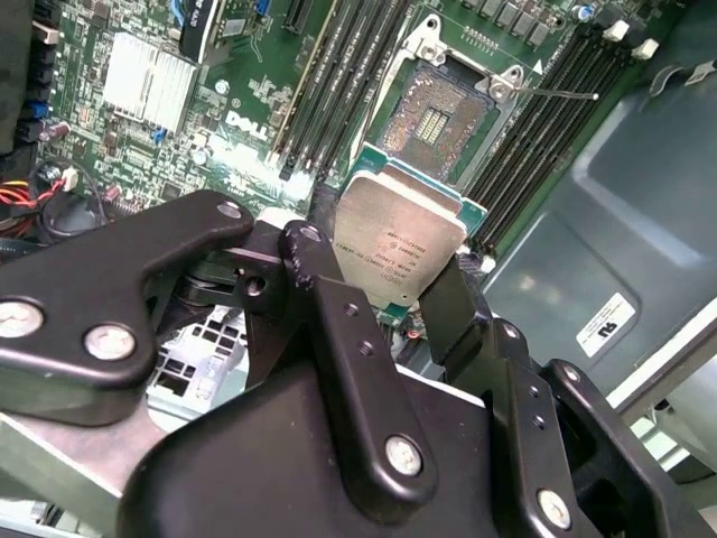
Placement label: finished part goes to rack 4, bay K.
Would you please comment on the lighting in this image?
The scene is brightly lit, with some glare on shiny surfaces.
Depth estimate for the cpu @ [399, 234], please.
5.7in
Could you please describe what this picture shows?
A black robotic gripper is holding a computer processor near an empty socket on a green circuit board inside a metal case.
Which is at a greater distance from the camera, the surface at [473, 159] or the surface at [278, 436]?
the surface at [473, 159]
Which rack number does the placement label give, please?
Rack 4
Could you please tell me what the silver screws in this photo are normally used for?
Screws are normally used to fasten parts together.
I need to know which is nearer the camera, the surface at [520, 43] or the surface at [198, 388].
the surface at [520, 43]
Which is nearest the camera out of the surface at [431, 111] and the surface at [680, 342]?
the surface at [680, 342]
